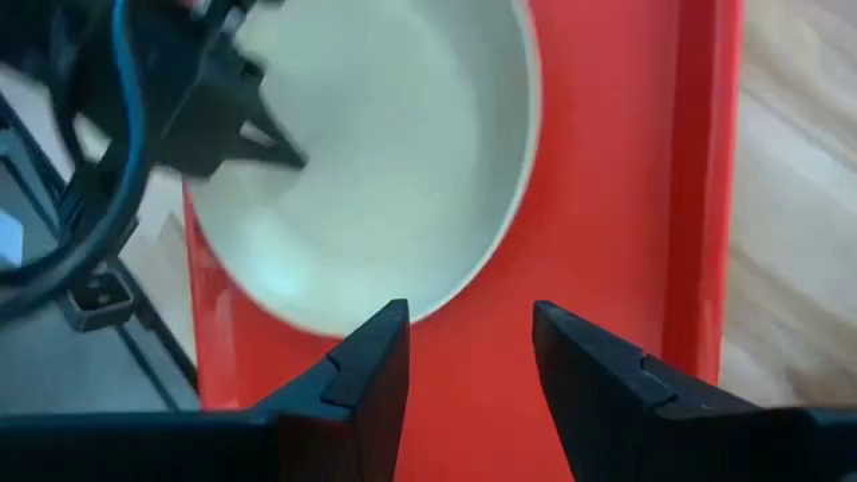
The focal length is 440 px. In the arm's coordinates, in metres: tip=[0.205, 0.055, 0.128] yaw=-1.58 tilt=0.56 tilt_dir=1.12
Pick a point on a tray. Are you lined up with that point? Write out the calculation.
Tray: at (611, 252)
Going straight down, the gripper lands at: (587, 248)
Error right in the picture ≈ 0.011 m
Error up in the picture ≈ -0.002 m
Picture right, in the arm's axes = (cos(yaw), sin(yaw)) = (cos(-1.58), sin(-1.58)) = (-0.009, -1.000)
Picture up, in the arm's axes = (-sin(yaw), cos(yaw)) = (1.000, -0.009)
Move = error right * picture right + error up * picture up = 0.011 * (-0.009, -1.000) + (-0.002) * (1.000, -0.009) = (-0.002, -0.011) m
Target = tip + move = (0.205, 0.055) + (-0.002, -0.011) = (0.203, 0.044) m
Distance to move = sqrt((-0.002)^2 + (-0.011)^2) = 0.011 m
Lined up (within 0.02 m)? 0.011 < 0.02, so yes
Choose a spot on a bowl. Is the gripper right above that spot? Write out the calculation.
Bowl: at (403, 82)
Going straight down, the gripper lands at: (587, 248)
Error right in the picture ≈ -0.107 m
Error up in the picture ≈ 0.092 m
Picture right, in the arm's axes = (cos(yaw), sin(yaw)) = (cos(-1.58), sin(-1.58)) = (-0.009, -1.000)
Picture up, in the arm's axes = (-sin(yaw), cos(yaw)) = (1.000, -0.009)
Move = error right * picture right + error up * picture up = -0.107 * (-0.009, -1.000) + 0.092 * (1.000, -0.009) = (0.093, 0.106) m
Target = tip + move = (0.205, 0.055) + (0.093, 0.106) = (0.298, 0.161) m
Distance to move = sqrt(0.093^2 + 0.106^2) = 0.141 m
Lined up (within 0.02 m)? 0.141 >= 0.02, so no
